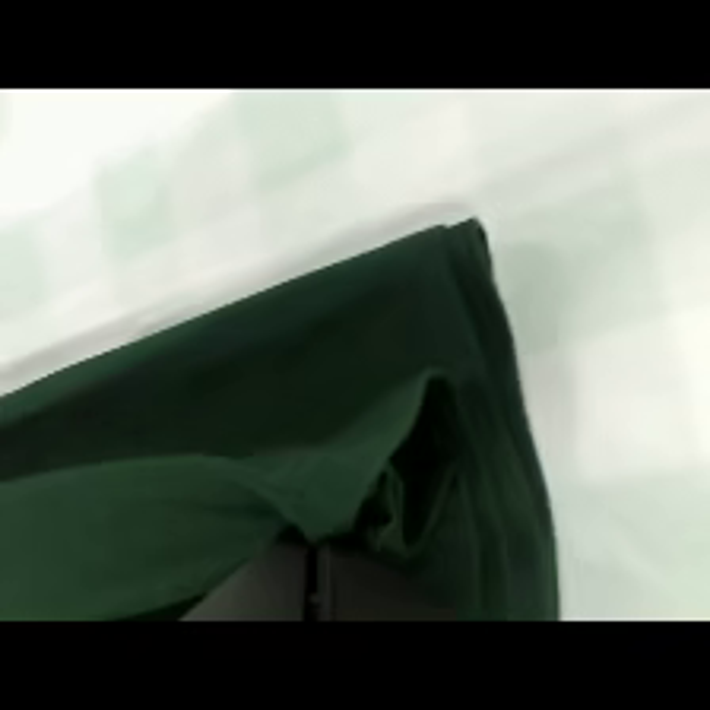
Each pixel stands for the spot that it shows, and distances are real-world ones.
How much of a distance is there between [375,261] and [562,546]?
0.100m

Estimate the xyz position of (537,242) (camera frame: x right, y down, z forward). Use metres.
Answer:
(0.064, -0.043, 0.204)

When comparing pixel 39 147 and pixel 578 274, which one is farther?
pixel 39 147

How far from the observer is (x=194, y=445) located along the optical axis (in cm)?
25.7

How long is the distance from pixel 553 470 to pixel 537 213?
0.072m

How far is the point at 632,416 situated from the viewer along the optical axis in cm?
19.3

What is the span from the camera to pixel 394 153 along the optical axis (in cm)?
22.5

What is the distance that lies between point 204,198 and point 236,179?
0.051 feet

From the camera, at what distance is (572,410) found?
20.2 cm

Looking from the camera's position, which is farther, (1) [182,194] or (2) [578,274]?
(1) [182,194]

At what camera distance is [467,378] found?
21.2 centimetres

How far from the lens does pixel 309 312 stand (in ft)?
0.771

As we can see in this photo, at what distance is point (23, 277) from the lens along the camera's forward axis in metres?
0.323

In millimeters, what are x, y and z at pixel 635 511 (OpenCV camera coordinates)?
(87, 31, 194)

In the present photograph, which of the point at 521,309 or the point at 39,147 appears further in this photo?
the point at 39,147

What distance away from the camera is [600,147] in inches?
7.61

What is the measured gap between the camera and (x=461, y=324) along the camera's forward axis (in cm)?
21.3

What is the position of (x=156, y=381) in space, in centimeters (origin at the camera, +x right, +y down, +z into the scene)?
(-5.4, -0.5, 26.2)

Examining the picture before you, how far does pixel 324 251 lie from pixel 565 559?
12.1 centimetres

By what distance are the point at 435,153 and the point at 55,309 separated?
179mm
